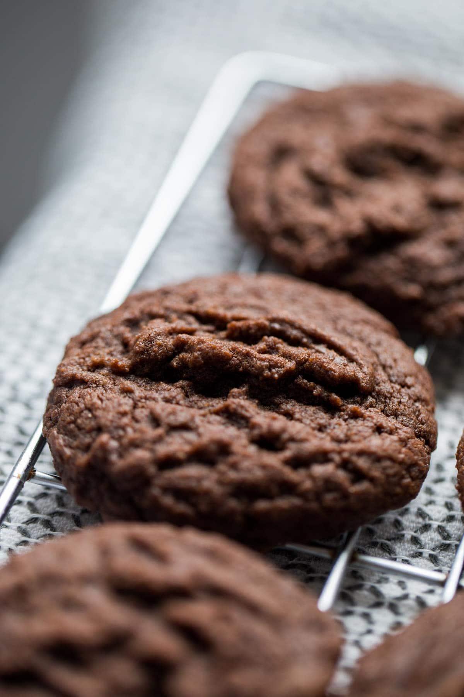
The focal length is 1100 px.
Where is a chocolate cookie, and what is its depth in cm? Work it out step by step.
Location: (241, 411)
Endpoints: (49, 405), (433, 419)
Apparent size = sqrt((433 - 49)^2 + (419 - 405)^2) = 384 px
True size: about 7.7 cm
Depth = focal length * true size / apparent size = 1100 * 7.7 / 384 = 22.1 cm
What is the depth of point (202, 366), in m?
0.224
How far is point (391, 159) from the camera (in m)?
0.284
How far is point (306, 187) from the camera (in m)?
0.278
